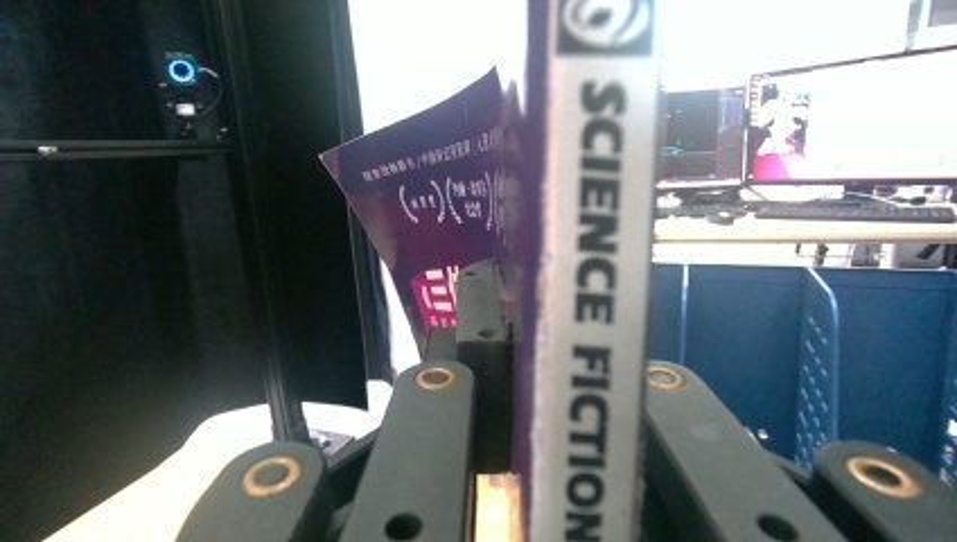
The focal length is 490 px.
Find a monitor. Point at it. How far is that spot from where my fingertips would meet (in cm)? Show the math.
Where the fingertips would meet: at (516, 299), depth: about 11.2 cm
Monitor: at (852, 120), depth: about 145.1 cm
Forward = object depth - fingertip depth = 145.1 - 11.2 = 133.9 cm
Right of the fingertips: about 110.8 cm
Down from the fingertips: about -45.3 cm
Total distance = sqrt(forward^2 + right^2 + down^2) = sqrt(133.9^2 + 110.8^2 + (-45.3)^2) = 179.6 cm
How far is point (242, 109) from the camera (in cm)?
145.4
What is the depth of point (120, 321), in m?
1.268
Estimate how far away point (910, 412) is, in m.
0.341
